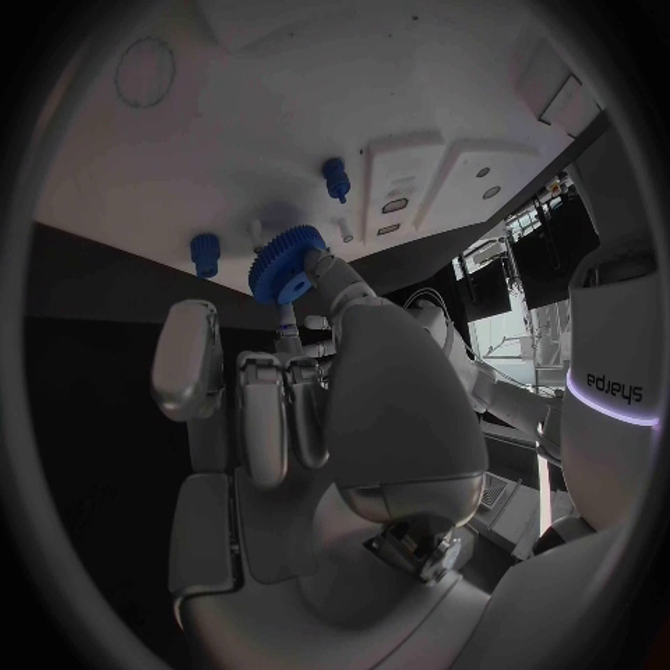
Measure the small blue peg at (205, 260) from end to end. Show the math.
Actual size ≈ 2.6 cm
Endpoints: (205, 233), (205, 278)
Size in the image = 278 - 233 = 45 px
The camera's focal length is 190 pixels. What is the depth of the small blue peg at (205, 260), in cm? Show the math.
Depth = focal length * actual size / size in the image = 190 * 2.6 / 45 = 11.0 cm
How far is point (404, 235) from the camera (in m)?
0.209
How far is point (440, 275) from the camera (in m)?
1.344
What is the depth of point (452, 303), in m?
1.310
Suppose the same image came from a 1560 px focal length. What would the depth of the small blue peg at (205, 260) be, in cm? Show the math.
Depth = focal length * actual size / size in the image = 1560 * 2.6 / 45 = 90.1 cm
